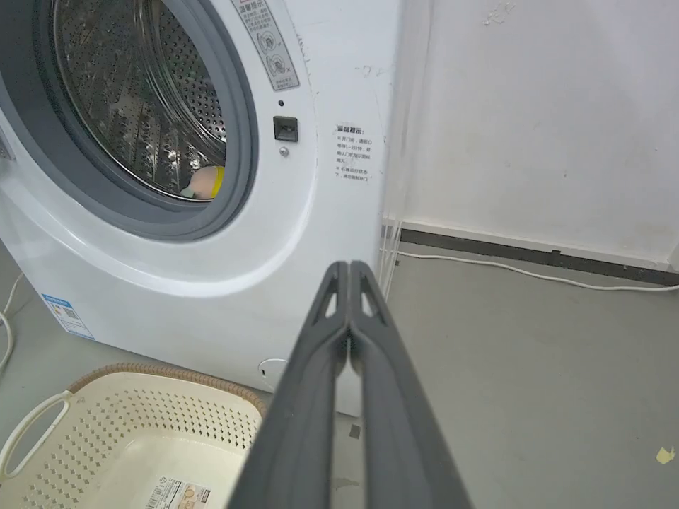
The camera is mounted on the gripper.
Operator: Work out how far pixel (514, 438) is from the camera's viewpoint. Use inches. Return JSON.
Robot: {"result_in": 22.4}
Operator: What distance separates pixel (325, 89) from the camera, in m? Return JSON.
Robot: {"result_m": 0.268}
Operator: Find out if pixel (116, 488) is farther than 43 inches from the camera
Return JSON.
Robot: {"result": false}
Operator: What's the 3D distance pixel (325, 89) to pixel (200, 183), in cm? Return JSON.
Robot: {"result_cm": 38.6}
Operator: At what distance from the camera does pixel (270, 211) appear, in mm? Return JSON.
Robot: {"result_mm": 380}
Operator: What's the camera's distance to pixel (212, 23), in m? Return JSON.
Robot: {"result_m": 0.279}
